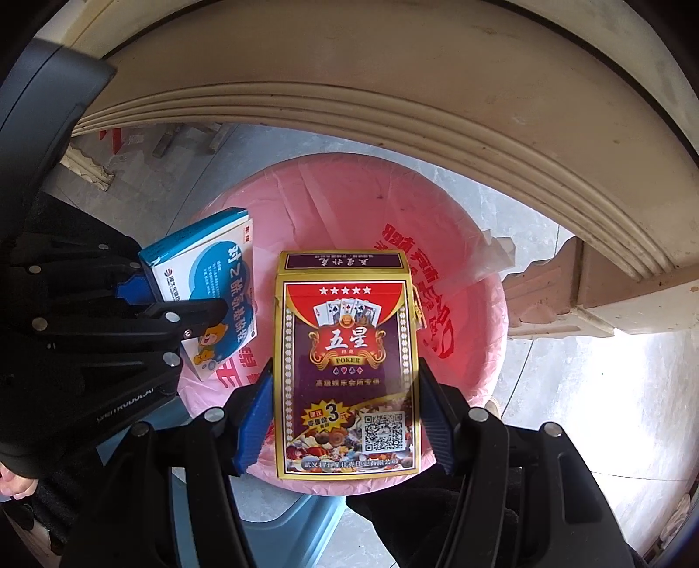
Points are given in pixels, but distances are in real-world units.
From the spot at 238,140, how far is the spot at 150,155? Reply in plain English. I'd say 352mm.
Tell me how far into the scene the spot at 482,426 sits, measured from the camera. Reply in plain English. Somewhere near 66mm.
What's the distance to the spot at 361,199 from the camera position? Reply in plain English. I'd estimate 225mm.
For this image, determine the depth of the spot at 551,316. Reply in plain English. 177mm.
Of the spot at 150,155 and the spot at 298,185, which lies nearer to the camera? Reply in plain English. Going with the spot at 298,185.
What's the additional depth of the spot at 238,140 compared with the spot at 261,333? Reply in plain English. The gap is 235mm.
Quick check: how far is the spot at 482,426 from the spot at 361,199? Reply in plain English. Looks like 203mm.
